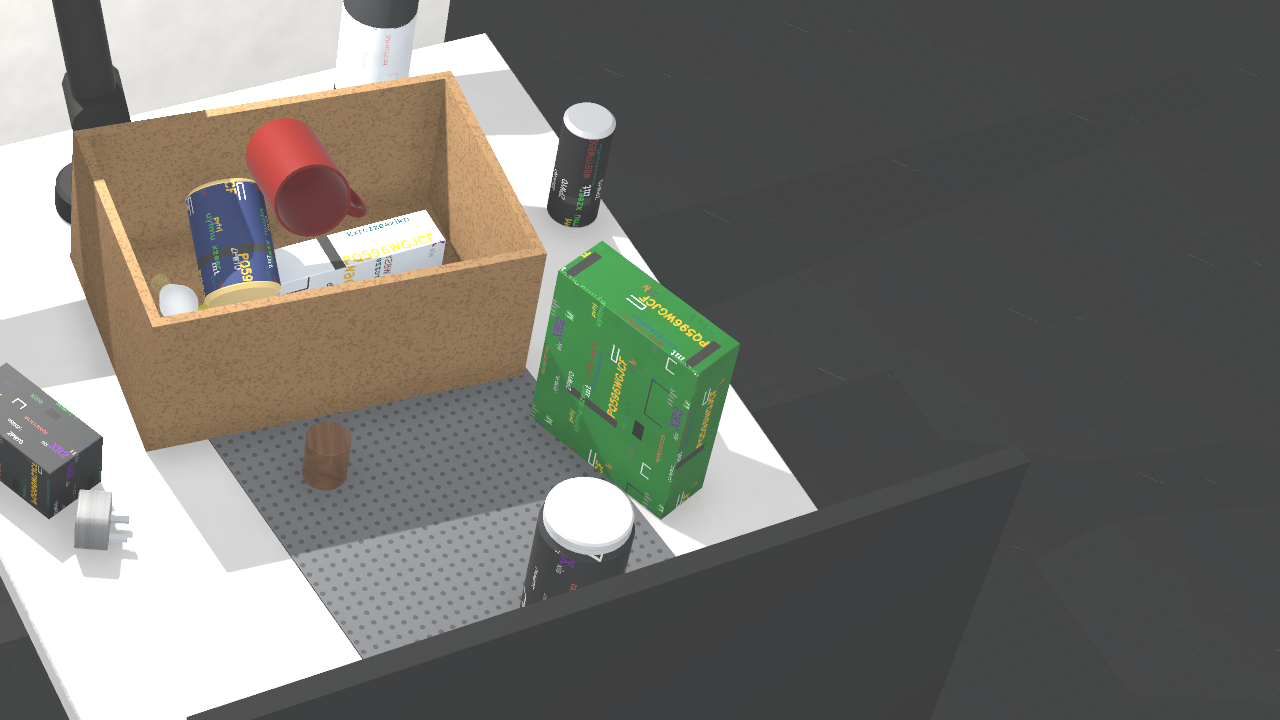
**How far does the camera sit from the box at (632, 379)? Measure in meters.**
2.72 metres

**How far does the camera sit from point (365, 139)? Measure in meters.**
2.93 metres

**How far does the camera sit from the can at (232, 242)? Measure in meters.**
2.79 metres

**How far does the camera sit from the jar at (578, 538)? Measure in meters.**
2.57 metres

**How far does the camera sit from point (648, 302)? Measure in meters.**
2.70 metres

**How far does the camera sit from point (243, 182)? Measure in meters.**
2.81 metres

